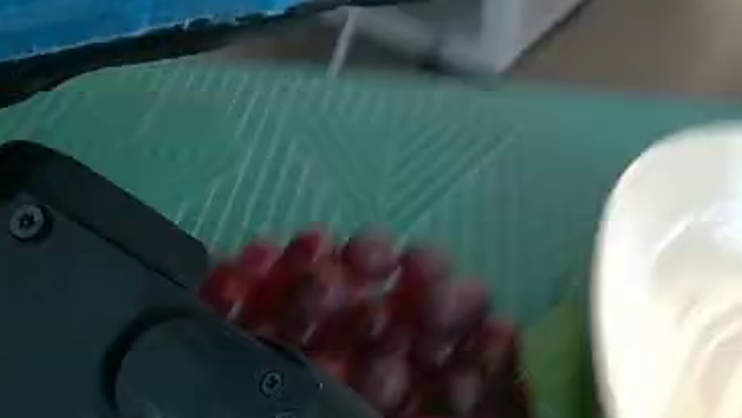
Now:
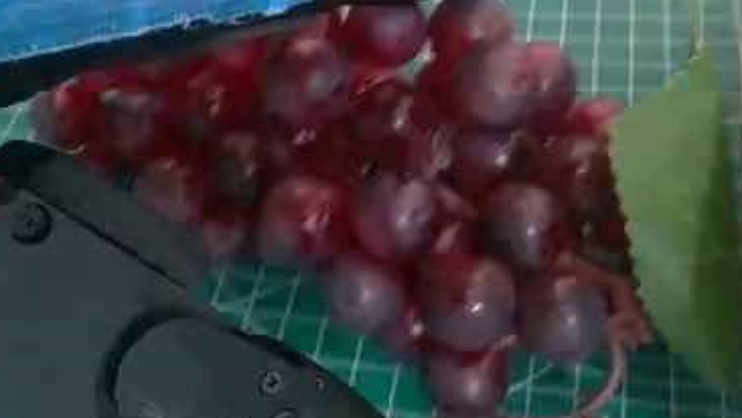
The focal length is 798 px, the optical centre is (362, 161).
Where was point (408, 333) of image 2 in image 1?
out of view
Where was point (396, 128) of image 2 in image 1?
[382, 336]
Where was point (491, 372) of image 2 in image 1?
out of view
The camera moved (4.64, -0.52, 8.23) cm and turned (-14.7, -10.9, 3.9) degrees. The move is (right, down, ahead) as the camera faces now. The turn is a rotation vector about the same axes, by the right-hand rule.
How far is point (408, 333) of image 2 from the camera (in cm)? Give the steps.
In image 1: out of view, so can't triangulate
Estimated depth ≈ 15.8 cm
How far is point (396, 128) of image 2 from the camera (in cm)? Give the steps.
In image 1: (382, 336)
Lens distortion: small
Without the rotation = (382, 336) rotated by (14.7, 10.9, -3.9) degrees = (540, 123)
Disparity in x = 540 - 396 = 144 px
Pixels from centre = 540 - 362 = 178 px
Depth = (focal length · move right - pixels from centre · move ahead) / disparity = (798 · 4.64 - 178 · 8.23) / 144 = (3702.72 - 1464.94) / 144 = 2237.78 / 144 = 15.5 cm
